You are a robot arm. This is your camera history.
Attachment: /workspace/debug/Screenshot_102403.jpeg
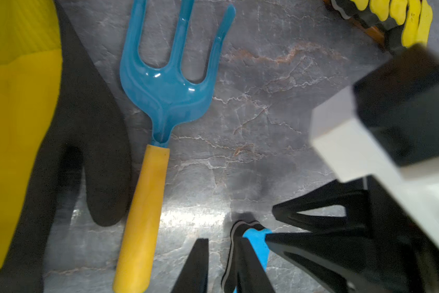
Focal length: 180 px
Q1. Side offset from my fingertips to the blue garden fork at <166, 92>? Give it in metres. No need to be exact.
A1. Left by 0.04 metres.

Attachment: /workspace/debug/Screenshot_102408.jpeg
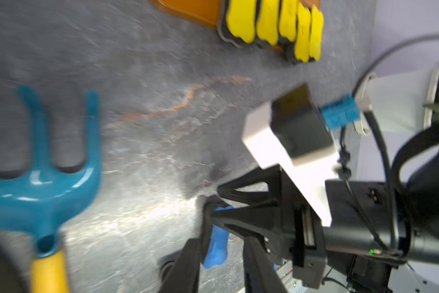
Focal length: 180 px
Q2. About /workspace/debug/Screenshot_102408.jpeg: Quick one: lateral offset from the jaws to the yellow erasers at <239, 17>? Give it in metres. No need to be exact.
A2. Right by 0.02 metres.

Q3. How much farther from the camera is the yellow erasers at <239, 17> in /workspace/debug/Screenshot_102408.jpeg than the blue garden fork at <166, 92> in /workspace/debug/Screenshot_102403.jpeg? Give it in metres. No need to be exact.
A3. 0.05 metres.

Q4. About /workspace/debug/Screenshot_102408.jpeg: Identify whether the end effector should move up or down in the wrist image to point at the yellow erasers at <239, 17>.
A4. Up.

